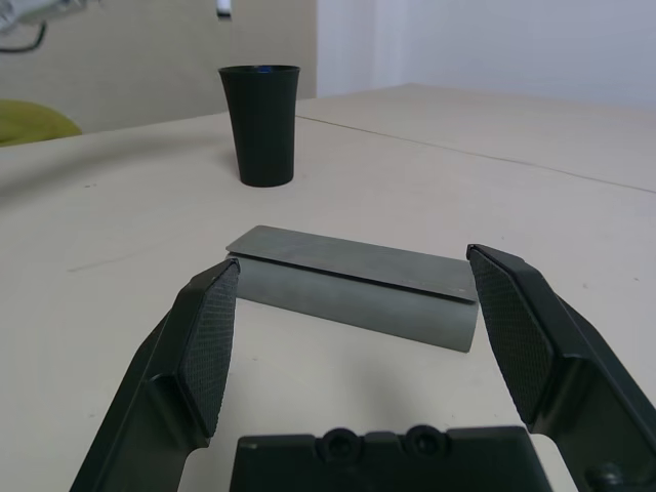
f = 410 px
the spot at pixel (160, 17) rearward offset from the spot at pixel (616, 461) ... 92.2 centimeters.
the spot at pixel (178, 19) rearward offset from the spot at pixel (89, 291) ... 76.7 centimeters.
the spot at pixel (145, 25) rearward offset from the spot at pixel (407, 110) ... 15.5 centimeters.
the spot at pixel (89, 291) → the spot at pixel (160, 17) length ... 97.7 centimeters.
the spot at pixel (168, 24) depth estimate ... 100.9 centimeters.
